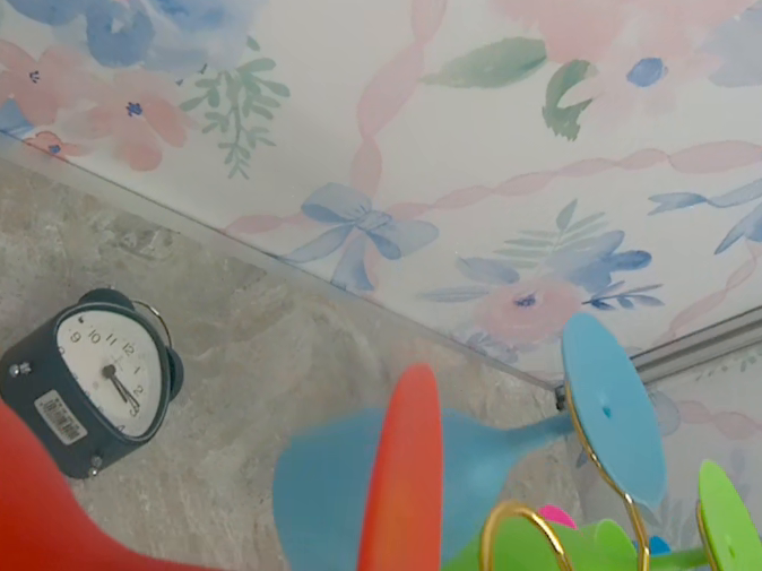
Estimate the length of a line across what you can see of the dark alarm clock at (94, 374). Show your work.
Physical span ≈ 8.4 cm
Edge pixels: (52, 317), (145, 443)
Span in pixels = √((145 − 52)² + (443 − 317)²) = 157 px
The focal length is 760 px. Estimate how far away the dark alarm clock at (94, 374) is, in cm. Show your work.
Distance from the camera = focal length × physical span ÷ span in pixels = 760 × 8.4 ÷ 157 = 40.7 cm
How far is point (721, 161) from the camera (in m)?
0.678
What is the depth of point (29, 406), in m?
0.426
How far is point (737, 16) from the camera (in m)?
0.540
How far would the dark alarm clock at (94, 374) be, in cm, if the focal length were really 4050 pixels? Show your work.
Distance from the camera = focal length × physical span ÷ span in pixels = 4050 × 8.4 ÷ 157 = 216.7 cm
